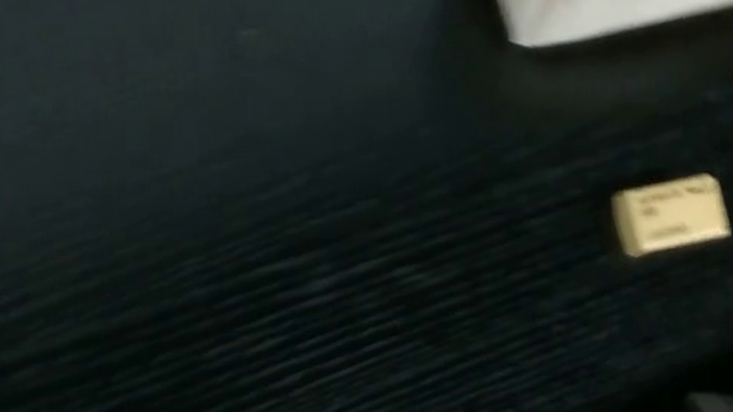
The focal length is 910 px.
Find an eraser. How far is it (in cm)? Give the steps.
Pixel: (673, 214)
Endpoints: (663, 183), (677, 245)
Size in pixels = √((677 - 663)² + (245 - 183)²) = 64 px
True size ≈ 2.3 cm
Depth = focal length · true size / size in pixels = 910 · 2.3 / 64 = 32.7 cm
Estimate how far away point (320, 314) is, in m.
0.313
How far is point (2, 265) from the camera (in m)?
0.302
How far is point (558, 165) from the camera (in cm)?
33.6
